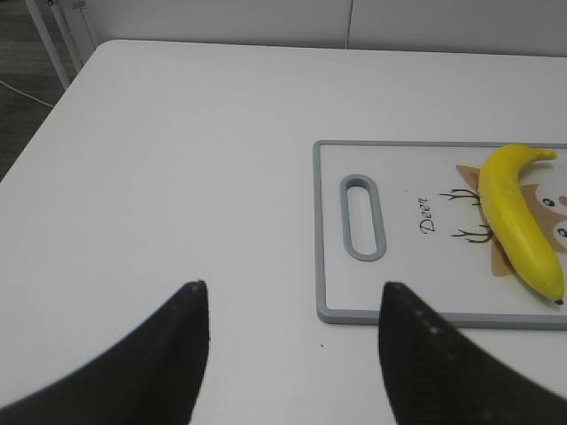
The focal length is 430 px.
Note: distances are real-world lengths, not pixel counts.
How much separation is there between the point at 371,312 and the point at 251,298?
106 mm

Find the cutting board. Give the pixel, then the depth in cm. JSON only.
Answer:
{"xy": [328, 230], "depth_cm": 43.4}

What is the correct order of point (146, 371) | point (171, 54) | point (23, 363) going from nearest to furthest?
point (146, 371), point (23, 363), point (171, 54)

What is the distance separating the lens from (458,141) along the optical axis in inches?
20.78

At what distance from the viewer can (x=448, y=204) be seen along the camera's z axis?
45.5cm

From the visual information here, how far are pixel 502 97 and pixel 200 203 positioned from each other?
42.4 centimetres

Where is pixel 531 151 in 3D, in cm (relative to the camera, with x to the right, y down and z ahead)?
(26.1, -5.0, 46.7)

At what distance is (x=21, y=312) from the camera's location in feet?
1.244

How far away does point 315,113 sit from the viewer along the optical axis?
0.566 metres

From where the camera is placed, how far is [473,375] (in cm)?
7.4

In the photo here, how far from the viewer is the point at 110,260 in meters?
0.415

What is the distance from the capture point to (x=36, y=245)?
0.427 metres

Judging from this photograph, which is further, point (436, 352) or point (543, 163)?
point (543, 163)

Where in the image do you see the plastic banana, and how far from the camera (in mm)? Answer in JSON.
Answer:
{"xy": [523, 222], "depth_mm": 395}

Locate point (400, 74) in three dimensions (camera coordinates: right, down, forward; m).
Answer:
(0.163, -0.178, 0.625)

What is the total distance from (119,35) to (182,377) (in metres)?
0.709

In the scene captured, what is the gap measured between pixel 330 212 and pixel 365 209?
37 mm

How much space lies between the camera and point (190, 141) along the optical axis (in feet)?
1.742

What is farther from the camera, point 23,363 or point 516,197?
point 516,197
